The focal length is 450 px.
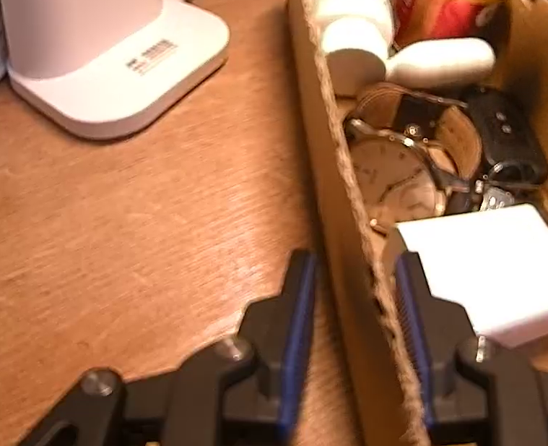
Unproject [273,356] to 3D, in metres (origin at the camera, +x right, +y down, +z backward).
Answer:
(-0.001, 0.026, -0.083)

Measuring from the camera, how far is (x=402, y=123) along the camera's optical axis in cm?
19.1

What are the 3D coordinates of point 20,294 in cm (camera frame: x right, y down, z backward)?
(-9.2, 2.8, -13.9)

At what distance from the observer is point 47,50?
0.171 metres

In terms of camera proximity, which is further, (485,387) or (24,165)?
(24,165)

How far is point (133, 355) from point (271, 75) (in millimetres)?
149

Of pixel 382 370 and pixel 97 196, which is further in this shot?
pixel 97 196

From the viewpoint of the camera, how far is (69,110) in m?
0.173

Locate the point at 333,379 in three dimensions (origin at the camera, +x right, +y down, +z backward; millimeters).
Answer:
(17, 51, -136)

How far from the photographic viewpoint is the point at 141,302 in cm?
14.5

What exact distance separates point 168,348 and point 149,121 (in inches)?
3.86

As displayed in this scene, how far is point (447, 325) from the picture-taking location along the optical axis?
8.6cm

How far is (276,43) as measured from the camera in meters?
0.231

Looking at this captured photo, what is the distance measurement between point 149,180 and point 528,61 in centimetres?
18.9

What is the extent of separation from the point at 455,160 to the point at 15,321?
0.188 meters

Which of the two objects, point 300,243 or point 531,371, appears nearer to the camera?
point 531,371

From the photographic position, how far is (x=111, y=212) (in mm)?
163

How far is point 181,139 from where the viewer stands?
0.610 feet

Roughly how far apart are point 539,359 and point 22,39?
248 millimetres

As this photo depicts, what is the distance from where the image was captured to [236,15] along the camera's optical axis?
0.243 metres

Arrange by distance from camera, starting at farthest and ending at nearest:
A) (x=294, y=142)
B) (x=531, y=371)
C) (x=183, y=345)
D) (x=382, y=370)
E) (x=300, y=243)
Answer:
(x=294, y=142) → (x=300, y=243) → (x=183, y=345) → (x=382, y=370) → (x=531, y=371)

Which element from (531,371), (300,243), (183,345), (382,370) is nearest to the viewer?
(531,371)
